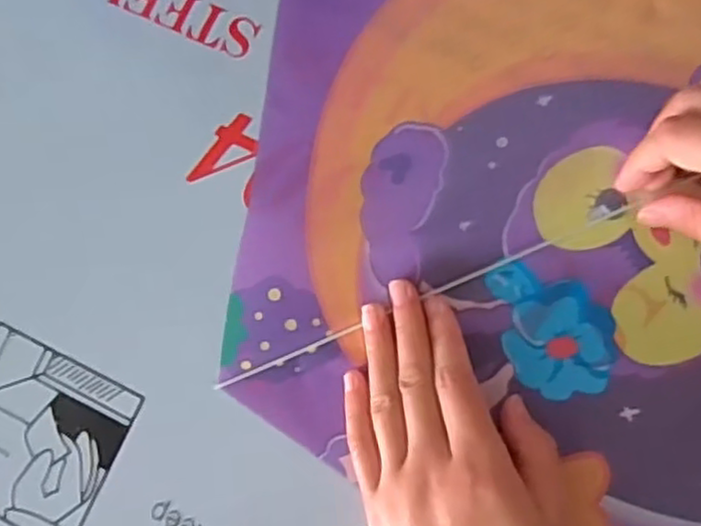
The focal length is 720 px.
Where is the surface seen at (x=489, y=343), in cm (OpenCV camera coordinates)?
(6.9, 4.0, 35.3)

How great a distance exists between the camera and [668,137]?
0.991 feet

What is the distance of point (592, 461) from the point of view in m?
0.341

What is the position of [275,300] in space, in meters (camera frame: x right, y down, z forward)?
(-0.038, 0.019, 0.360)

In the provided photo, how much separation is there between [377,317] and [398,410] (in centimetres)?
4.7

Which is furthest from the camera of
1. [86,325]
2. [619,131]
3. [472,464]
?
[86,325]

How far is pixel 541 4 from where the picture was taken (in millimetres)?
366

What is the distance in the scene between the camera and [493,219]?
1.162 feet

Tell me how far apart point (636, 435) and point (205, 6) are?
312 mm

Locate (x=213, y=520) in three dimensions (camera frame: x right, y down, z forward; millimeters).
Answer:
(-69, 131, 363)

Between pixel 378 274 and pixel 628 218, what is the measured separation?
0.411 feet

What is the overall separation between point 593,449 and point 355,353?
12.2 centimetres

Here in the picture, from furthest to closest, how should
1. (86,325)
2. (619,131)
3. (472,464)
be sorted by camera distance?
1. (86,325)
2. (619,131)
3. (472,464)

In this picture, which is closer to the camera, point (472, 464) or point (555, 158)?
point (472, 464)

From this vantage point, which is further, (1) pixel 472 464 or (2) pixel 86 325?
(2) pixel 86 325

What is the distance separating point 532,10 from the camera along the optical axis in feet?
1.200

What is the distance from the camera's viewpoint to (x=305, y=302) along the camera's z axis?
1.179 ft

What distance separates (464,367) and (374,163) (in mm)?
113

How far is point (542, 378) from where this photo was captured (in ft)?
1.137

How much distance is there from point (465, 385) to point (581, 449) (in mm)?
70

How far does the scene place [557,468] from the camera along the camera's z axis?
1.048 feet

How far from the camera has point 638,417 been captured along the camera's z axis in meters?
0.341
